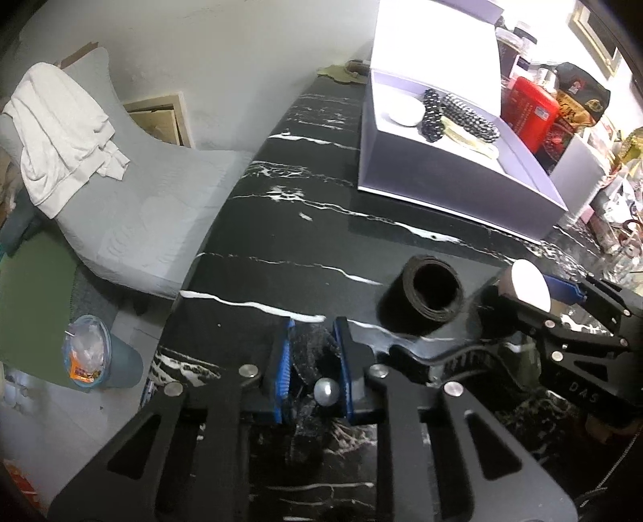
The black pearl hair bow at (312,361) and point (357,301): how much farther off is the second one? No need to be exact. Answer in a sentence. Behind the black pearl hair bow at (312,361), at a greater camera distance, sits point (357,301), by 2 cm.
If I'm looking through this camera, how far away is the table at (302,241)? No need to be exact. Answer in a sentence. Measured from the camera, the table at (302,241) is 17 cm away.
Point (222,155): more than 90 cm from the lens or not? no
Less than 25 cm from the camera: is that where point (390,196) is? yes
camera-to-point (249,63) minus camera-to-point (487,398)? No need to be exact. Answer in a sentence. From the camera, point (249,63) is more distant than point (487,398) by 37 cm.
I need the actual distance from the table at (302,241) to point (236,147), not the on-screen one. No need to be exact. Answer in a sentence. Point (236,147) lies at a distance from the table at (302,241) of about 70 cm.
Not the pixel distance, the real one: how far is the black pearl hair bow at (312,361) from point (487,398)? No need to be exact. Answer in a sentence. In the real scene, the black pearl hair bow at (312,361) and point (487,398) are separated by 11 cm, point to point.
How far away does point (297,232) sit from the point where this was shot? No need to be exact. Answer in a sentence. The depth of point (297,232) is 17 cm.
